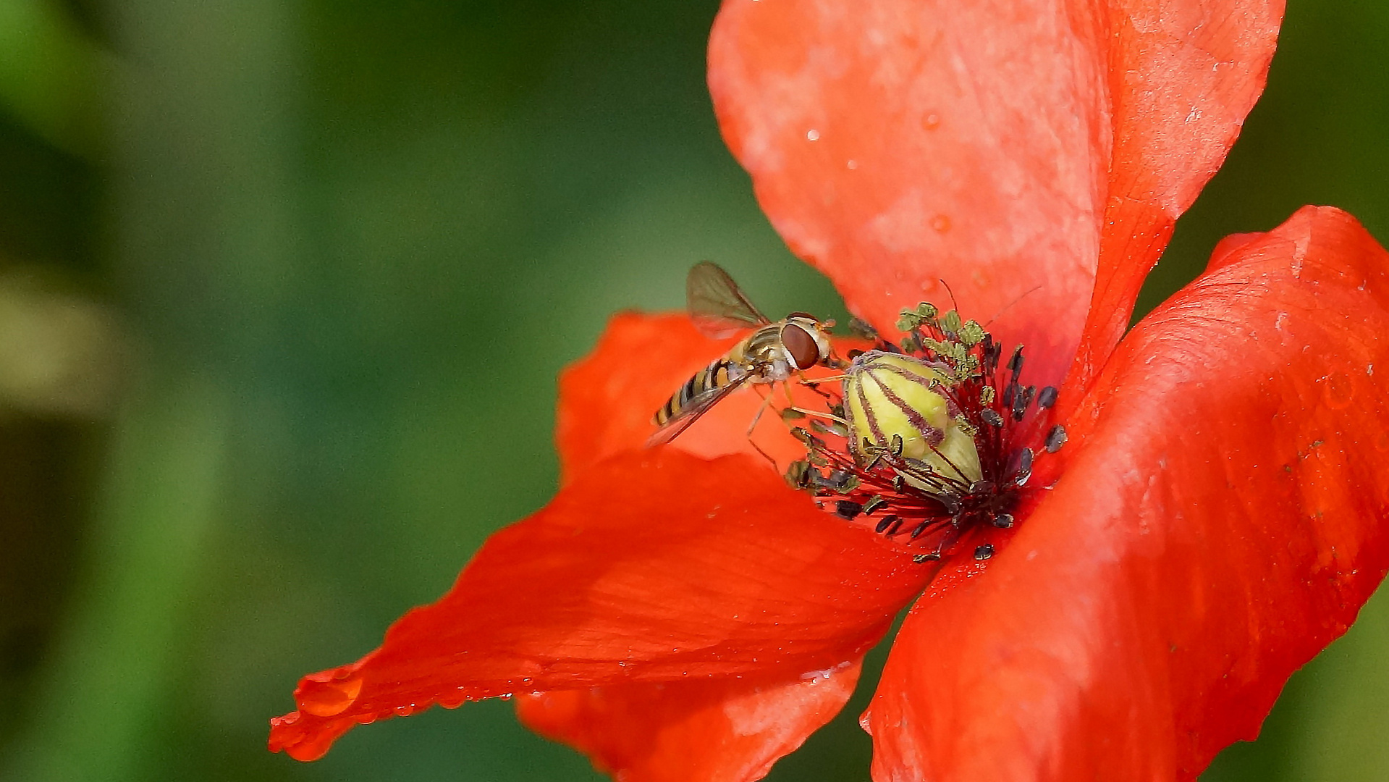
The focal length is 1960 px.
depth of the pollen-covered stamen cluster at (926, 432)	10.2 centimetres
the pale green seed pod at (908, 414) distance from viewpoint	10.1 centimetres
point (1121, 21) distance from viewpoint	9.7 centimetres
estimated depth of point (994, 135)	10.6 centimetres
